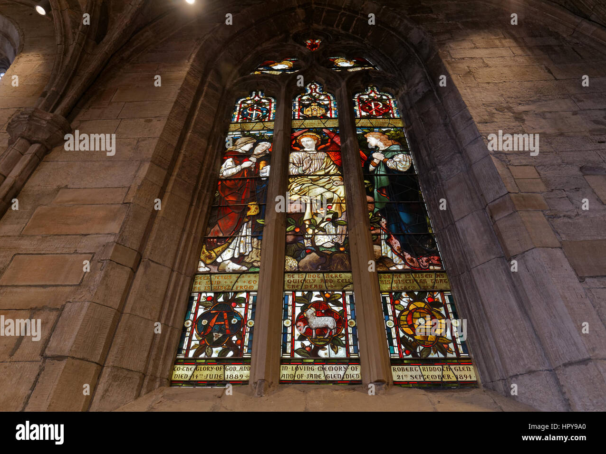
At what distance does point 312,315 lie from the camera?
11.3 feet

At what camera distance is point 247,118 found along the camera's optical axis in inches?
217

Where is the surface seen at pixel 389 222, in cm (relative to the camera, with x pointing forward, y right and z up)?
(419, 88, 4)

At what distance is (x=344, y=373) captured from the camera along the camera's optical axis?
3.13 meters

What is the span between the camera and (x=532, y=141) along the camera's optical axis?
3.92 meters

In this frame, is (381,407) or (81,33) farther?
(81,33)

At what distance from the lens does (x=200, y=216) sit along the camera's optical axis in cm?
419

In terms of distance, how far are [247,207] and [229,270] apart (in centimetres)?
85

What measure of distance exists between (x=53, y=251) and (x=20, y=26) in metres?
4.37

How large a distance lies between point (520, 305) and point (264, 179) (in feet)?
9.34

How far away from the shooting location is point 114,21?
5.47 meters

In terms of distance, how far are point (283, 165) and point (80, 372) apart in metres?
2.84

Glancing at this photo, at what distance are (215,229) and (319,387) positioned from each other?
200cm

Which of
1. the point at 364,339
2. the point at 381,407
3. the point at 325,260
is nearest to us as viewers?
the point at 381,407

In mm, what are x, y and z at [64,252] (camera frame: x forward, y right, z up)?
(3242, -1901, -206)

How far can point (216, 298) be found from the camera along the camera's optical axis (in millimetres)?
3629

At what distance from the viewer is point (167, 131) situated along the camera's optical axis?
170 inches

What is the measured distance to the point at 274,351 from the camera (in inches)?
124

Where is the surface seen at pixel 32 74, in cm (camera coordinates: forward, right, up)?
(497, -331, 186)

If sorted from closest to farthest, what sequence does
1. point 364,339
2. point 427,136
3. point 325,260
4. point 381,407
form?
point 381,407 < point 364,339 < point 325,260 < point 427,136

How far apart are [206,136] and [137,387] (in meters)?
2.94

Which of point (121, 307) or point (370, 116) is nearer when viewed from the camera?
point (121, 307)

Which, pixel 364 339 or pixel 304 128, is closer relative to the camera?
pixel 364 339
